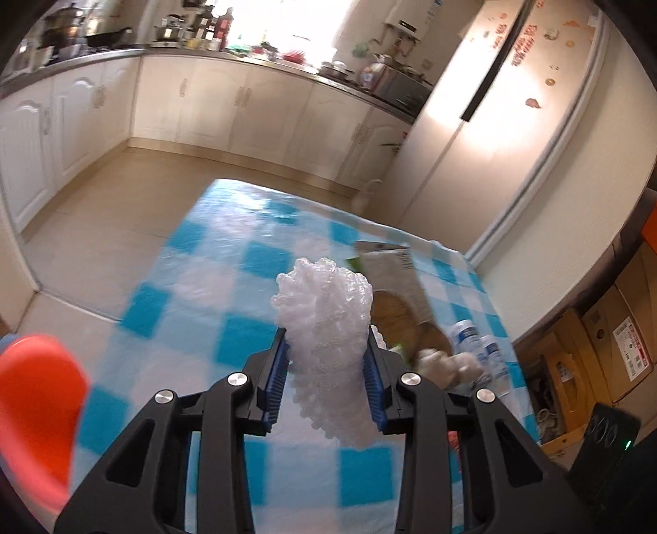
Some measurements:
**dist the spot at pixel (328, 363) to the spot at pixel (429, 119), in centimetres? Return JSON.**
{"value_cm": 133.2}

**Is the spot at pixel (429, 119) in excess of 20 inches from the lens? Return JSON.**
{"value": true}

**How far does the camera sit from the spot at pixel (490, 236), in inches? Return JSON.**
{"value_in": 19.5}

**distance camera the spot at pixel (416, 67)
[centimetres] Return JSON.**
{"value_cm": 151.1}

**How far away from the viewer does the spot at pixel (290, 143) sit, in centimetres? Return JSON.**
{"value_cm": 153.7}

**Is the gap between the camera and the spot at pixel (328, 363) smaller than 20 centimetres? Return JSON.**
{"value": true}

